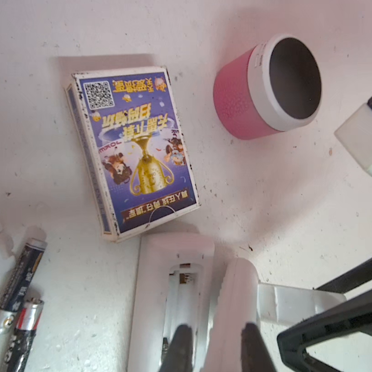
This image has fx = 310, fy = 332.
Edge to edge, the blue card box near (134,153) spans 2.3 inches.
